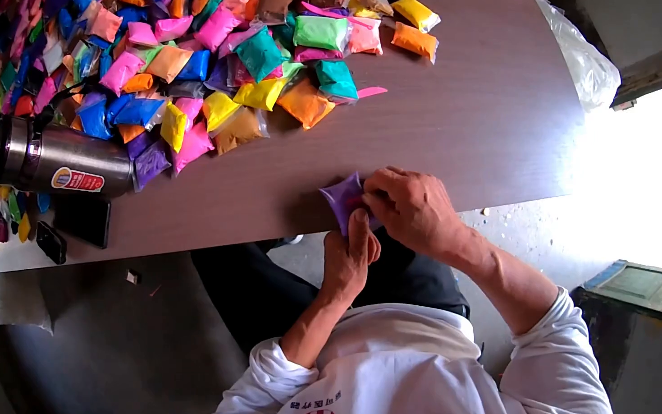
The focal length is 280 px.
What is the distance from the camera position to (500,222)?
102.3 cm

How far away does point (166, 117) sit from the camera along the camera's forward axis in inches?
11.77

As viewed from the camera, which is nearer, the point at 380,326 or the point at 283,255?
the point at 380,326

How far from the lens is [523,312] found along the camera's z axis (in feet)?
0.857

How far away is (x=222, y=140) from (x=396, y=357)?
0.344 m

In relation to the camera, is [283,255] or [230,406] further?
[283,255]

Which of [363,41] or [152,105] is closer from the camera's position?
[152,105]

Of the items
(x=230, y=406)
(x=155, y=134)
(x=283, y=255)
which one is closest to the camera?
(x=230, y=406)

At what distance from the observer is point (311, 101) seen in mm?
323

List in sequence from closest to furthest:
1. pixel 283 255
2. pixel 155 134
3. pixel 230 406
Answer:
pixel 230 406 < pixel 155 134 < pixel 283 255

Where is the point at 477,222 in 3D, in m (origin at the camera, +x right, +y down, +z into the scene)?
(0.595, 0.056, 1.011)

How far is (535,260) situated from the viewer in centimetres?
106.1

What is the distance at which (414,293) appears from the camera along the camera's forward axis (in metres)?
0.414

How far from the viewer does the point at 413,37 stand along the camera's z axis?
32.5 centimetres

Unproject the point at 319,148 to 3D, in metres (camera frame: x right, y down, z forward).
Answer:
(-0.014, -0.073, 0.341)

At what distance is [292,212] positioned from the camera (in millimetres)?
347

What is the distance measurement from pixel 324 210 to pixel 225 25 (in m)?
0.289

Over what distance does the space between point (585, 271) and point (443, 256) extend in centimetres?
156.5

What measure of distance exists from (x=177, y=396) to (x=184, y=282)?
0.952m

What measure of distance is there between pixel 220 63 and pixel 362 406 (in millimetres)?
440

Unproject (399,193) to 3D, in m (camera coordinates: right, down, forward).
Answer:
(0.070, -0.014, 0.276)

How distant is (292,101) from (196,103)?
12.6 centimetres

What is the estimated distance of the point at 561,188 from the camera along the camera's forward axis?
352mm
